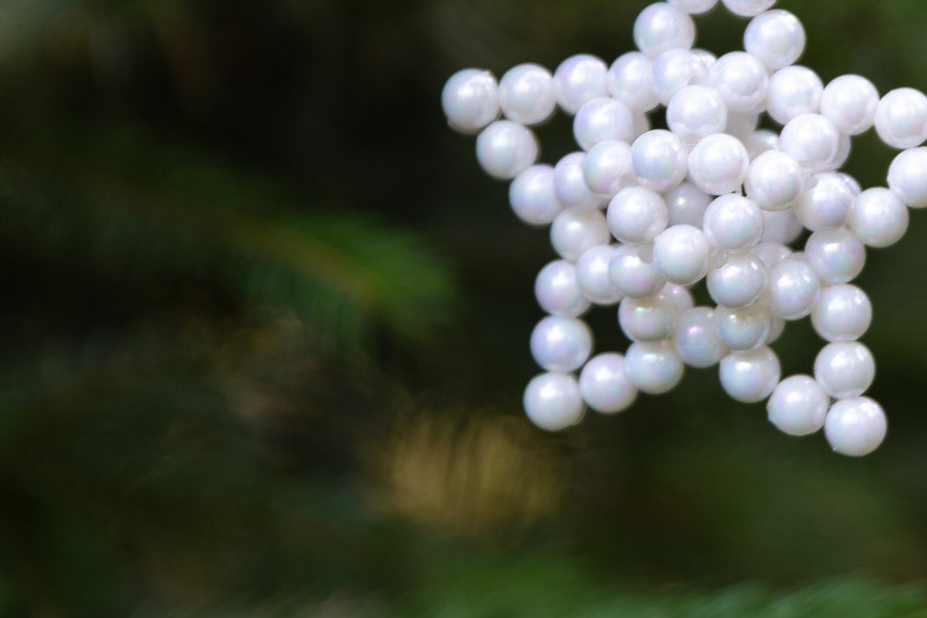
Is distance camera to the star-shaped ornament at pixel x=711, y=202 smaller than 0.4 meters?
yep
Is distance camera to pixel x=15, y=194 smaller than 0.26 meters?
nope
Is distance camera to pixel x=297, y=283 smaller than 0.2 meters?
nope
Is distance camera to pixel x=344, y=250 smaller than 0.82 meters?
yep
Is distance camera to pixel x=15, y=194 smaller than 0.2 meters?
nope
